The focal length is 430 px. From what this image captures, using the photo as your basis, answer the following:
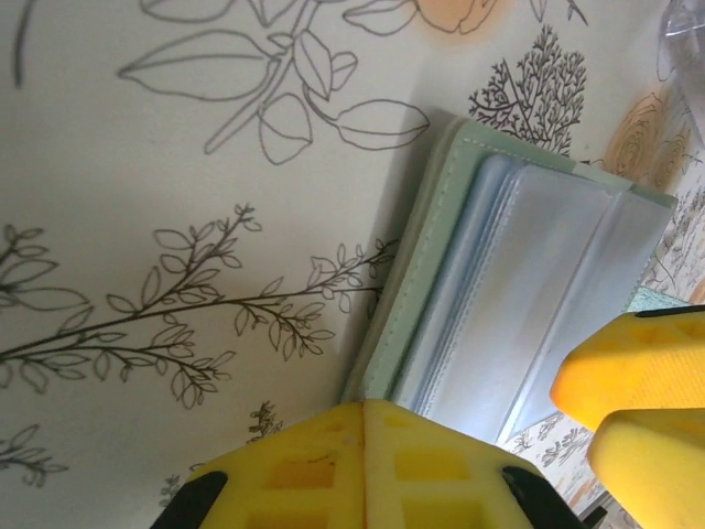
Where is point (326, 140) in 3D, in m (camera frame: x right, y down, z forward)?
(-0.005, -0.019, 0.066)

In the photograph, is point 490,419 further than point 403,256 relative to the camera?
Yes

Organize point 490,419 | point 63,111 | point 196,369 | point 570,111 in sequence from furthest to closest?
point 490,419 > point 570,111 > point 196,369 > point 63,111

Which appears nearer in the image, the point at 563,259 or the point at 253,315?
the point at 253,315

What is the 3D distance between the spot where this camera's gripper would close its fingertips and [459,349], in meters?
0.029

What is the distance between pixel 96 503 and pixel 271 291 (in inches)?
1.72

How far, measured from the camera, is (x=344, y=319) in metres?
0.086

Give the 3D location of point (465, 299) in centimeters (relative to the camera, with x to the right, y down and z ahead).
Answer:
(2.4, 0.8, 9.5)

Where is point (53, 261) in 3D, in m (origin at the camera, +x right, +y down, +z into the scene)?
(-0.036, 0.000, 0.050)

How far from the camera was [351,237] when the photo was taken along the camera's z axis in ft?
0.257

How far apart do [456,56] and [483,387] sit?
8.9 centimetres

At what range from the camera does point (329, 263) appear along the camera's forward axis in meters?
0.078

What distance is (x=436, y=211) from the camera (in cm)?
8.1

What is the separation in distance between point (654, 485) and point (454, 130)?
0.078 metres

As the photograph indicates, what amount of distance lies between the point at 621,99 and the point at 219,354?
12.6cm

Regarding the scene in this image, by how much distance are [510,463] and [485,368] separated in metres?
0.057

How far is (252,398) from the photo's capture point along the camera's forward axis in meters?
0.080

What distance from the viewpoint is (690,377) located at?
110 millimetres

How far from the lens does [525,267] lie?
0.351 ft

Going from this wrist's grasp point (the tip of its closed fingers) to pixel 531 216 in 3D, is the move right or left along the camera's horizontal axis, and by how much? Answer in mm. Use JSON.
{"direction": "right", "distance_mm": 38}

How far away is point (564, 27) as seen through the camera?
9.1 cm

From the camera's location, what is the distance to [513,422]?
0.157 metres

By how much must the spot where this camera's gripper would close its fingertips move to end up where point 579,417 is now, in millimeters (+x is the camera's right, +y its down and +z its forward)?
(60, 8, 24)

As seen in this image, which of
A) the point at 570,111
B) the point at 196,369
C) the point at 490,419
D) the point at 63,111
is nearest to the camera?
the point at 63,111

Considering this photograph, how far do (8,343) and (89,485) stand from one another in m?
0.029

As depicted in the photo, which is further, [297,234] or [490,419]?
[490,419]

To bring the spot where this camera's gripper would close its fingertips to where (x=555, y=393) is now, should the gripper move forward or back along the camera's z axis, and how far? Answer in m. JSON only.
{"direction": "forward", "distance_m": 0.025}
